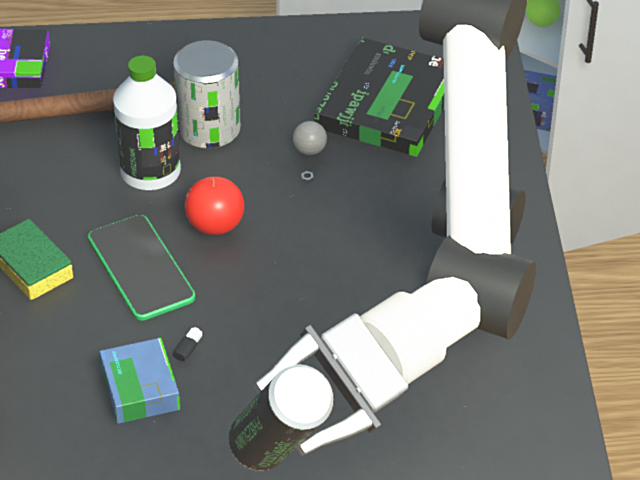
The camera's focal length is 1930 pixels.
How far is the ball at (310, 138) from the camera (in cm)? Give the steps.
Actual span: about 3.8 cm
Edges: (310, 121), (310, 154)
Span in the image = 154 - 121 = 33 px
Distance = focal length * actual span / span in the image = 1930 * 3.8 / 33 = 222.2 cm
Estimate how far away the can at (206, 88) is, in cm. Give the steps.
Actual span: about 12.4 cm
Edges: (204, 41), (210, 147)
Span in the image = sqrt((210 - 204)^2 + (147 - 41)^2) = 106 px
Distance = focal length * actual span / span in the image = 1930 * 12.4 / 106 = 225.8 cm
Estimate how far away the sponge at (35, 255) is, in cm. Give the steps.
Actual span: about 6.1 cm
Edges: (11, 279), (51, 241)
Span in the image = sqrt((51 - 11)^2 + (279 - 241)^2) = 55 px
Distance = focal length * actual span / span in the image = 1930 * 6.1 / 55 = 214.1 cm
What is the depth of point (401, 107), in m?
2.29
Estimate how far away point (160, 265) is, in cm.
212.8
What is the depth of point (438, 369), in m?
2.03
